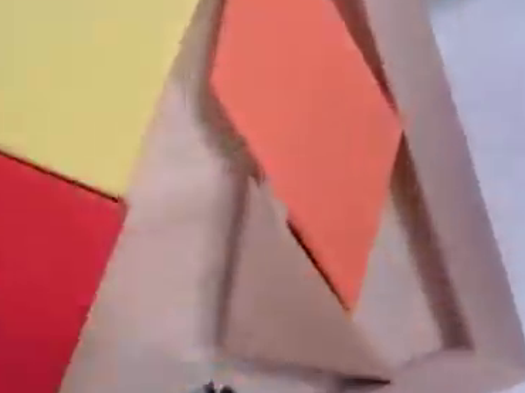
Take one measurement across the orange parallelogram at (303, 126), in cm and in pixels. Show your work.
Actual span: about 2.6 cm
Opposite edges: (253, 155), (383, 81)
Apparent span = sqrt((383 - 253)^2 + (155 - 81)^2) = 150 px
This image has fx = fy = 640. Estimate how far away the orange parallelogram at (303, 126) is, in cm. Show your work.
Depth = focal length * actual span / apparent span = 640 * 2.6 / 150 = 11.1 cm
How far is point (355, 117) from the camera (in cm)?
11.3
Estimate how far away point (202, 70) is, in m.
0.110
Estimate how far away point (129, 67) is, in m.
0.108
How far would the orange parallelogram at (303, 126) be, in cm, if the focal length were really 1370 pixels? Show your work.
Depth = focal length * actual span / apparent span = 1370 * 2.6 / 150 = 23.7 cm
